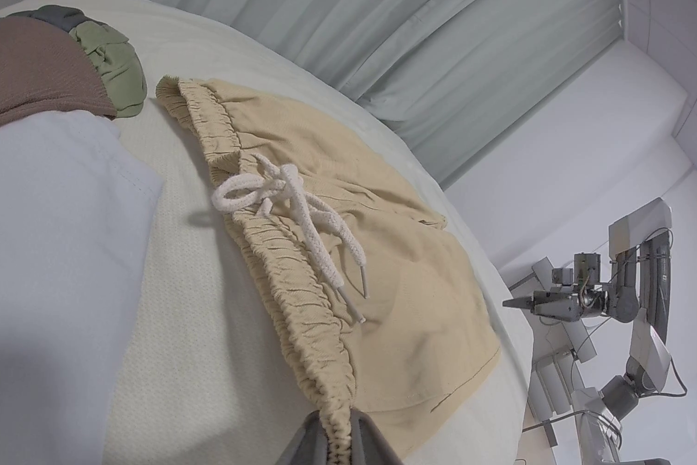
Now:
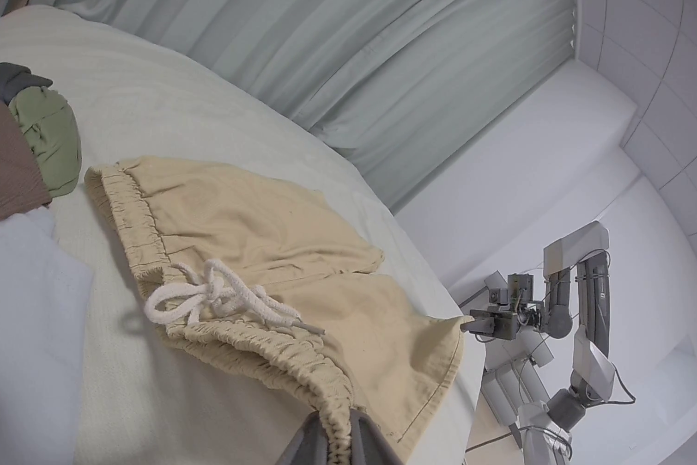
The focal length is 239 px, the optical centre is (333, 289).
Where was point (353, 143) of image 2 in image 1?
[401, 116]
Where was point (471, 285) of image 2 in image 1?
[518, 270]
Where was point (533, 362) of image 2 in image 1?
[575, 357]
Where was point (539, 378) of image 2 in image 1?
[579, 374]
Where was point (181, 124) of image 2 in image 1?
[240, 74]
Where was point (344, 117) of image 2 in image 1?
[392, 88]
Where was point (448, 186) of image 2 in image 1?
[498, 164]
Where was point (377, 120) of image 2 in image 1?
[426, 93]
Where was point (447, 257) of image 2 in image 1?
[494, 240]
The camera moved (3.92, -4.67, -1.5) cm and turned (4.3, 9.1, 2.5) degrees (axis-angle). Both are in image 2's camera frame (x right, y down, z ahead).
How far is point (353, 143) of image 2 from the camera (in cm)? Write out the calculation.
Same point in image 1: (401, 116)
Lens distortion: too large to triangulate
Estimated depth ≈ 140.3 cm
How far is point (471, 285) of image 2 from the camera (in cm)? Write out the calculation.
Same point in image 1: (518, 270)
Lens distortion: too large to triangulate
Estimated depth ≈ 224.5 cm
